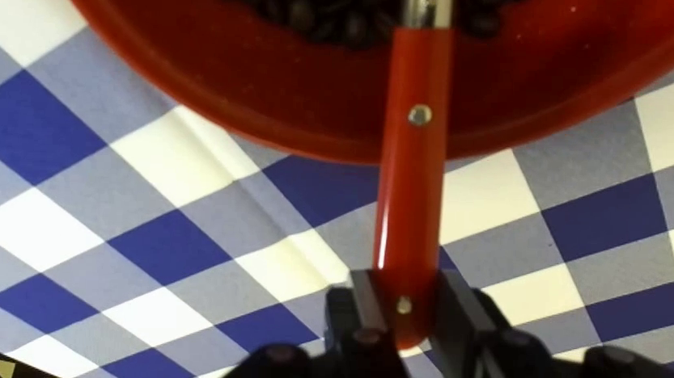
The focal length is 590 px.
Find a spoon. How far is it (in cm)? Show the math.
Pixel: (413, 171)
Edge pixels: (382, 148), (445, 152)
Size in pixels = √((445 − 382)² + (152 − 148)²) = 63 px
Physical size ≈ 1.6 cm
Distance = focal length × physical size / size in pixels = 590 × 1.6 / 63 = 15.0 cm
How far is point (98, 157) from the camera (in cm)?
23.8
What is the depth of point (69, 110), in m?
0.220
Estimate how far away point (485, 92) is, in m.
0.171
